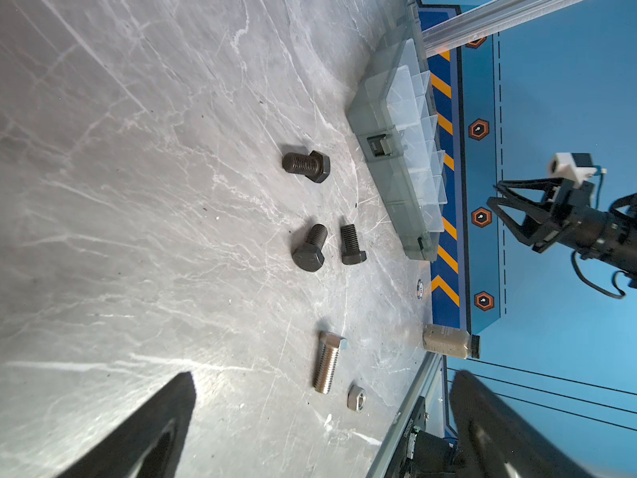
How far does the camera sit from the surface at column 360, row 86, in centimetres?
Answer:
approx. 32.3 cm
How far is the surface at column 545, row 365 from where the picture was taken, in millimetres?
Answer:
approx. 613 mm
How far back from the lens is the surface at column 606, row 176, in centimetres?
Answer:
approx. 52.9 cm
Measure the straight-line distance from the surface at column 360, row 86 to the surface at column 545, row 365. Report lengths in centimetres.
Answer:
approx. 71.4 cm
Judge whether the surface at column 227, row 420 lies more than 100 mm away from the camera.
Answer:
yes
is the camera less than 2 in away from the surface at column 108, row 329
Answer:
no
